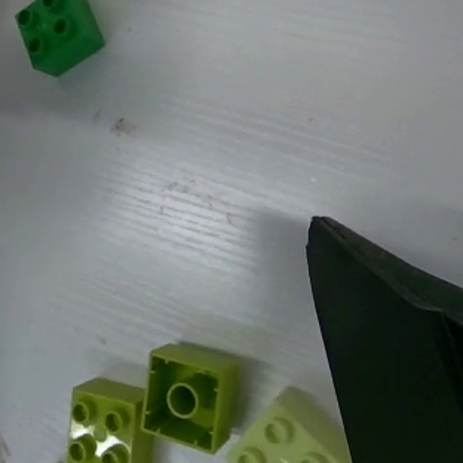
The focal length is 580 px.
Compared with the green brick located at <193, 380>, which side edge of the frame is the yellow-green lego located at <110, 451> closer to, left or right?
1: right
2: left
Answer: 2
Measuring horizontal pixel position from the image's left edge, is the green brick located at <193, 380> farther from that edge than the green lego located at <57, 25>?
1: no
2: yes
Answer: 2
